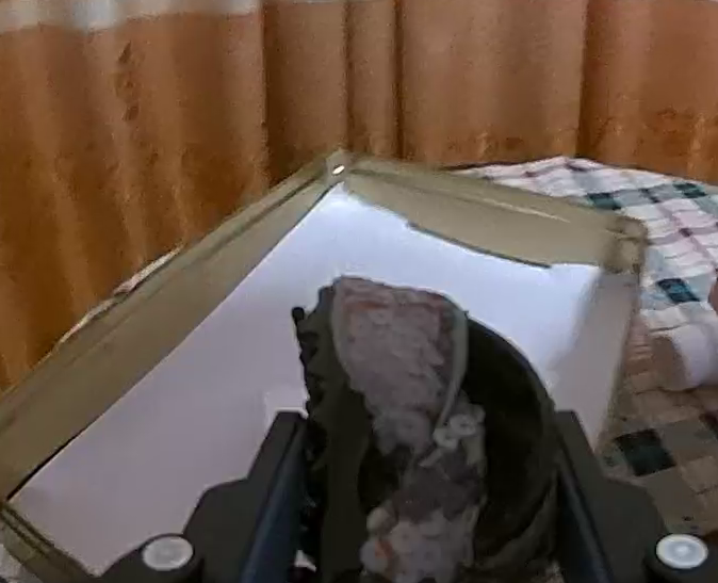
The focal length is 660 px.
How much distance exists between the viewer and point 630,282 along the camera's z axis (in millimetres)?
334

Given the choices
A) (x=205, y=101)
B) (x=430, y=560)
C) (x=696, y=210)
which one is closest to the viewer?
(x=430, y=560)

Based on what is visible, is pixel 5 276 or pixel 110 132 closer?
pixel 110 132

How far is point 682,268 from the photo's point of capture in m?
0.374

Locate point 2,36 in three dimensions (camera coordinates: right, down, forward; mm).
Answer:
(-385, -261, 578)

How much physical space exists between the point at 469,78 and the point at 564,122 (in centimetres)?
10.9

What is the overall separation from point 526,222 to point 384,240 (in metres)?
0.084

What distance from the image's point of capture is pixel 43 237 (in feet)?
2.335

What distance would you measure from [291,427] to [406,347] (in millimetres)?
24

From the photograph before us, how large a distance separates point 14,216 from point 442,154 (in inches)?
19.05

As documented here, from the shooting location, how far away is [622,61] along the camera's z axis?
2.075 feet

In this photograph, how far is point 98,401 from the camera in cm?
26.1

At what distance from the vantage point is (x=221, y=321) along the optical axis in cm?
32.0

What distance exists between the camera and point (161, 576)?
0.241 ft

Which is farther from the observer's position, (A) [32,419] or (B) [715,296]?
(A) [32,419]

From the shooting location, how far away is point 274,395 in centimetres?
26.7

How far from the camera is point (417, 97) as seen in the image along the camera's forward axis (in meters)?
0.618

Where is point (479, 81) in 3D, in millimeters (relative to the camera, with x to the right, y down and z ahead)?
(119, -210, 619)

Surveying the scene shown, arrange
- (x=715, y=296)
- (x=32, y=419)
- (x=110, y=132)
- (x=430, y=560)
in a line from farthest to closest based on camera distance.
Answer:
(x=110, y=132) → (x=32, y=419) → (x=715, y=296) → (x=430, y=560)

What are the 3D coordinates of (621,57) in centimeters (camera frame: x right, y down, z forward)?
(28.0, -25.3, 62.9)

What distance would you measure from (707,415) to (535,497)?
22.5 centimetres

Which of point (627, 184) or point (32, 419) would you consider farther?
point (627, 184)

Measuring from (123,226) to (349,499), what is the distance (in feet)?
1.965
